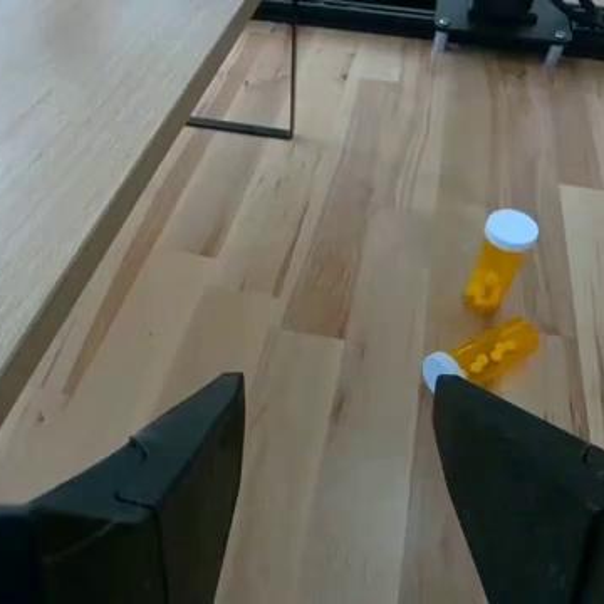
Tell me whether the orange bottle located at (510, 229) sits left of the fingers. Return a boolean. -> False
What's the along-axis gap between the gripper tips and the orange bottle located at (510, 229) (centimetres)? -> 18.7 cm.
